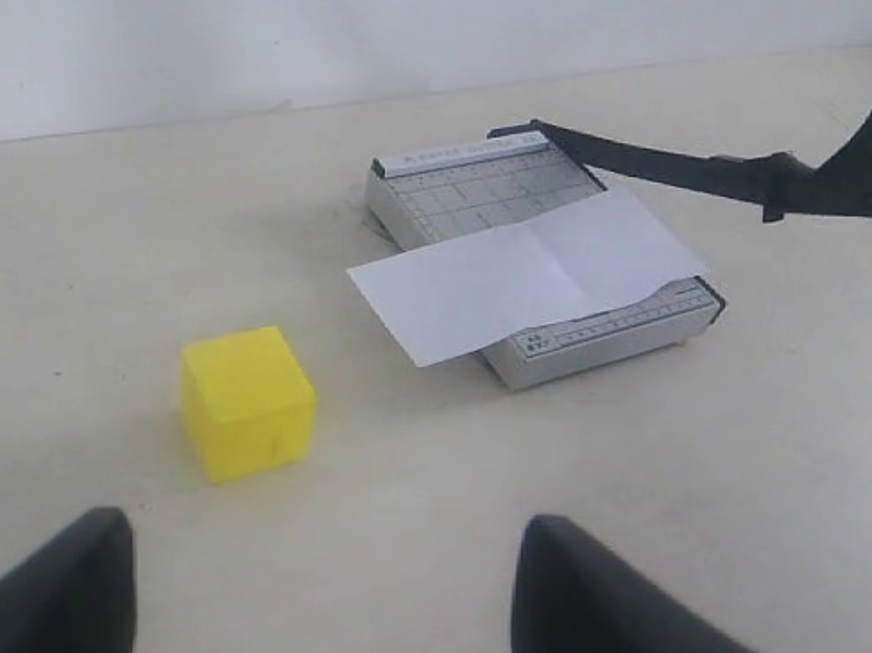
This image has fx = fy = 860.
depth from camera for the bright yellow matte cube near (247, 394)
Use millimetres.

approx. 483 millimetres

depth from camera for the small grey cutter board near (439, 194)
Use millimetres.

approx. 675 millimetres

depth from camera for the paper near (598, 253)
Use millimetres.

approx. 652 millimetres

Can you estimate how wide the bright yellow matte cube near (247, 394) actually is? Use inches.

approx. 3.1 inches

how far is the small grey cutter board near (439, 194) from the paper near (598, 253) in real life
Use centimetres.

approx. 12.9 centimetres

